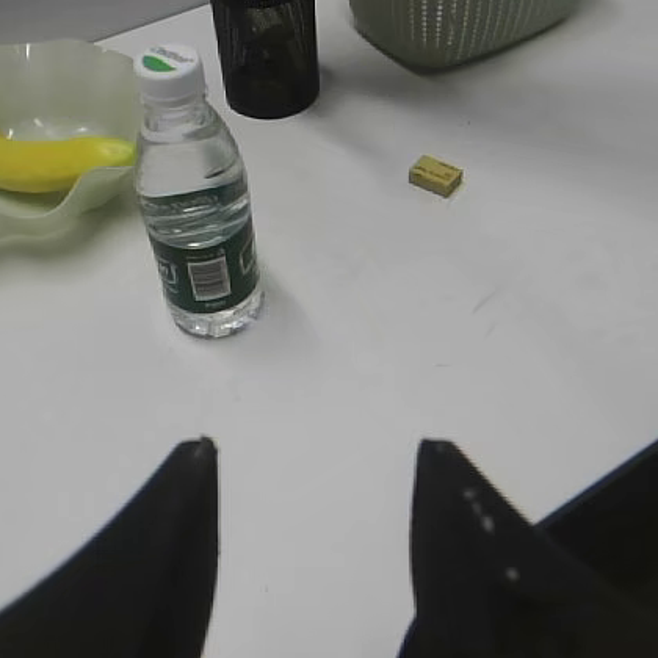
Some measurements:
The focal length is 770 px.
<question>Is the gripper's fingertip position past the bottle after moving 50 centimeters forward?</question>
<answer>yes</answer>
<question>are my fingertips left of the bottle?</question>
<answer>no</answer>
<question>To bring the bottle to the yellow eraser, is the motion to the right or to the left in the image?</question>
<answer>right</answer>
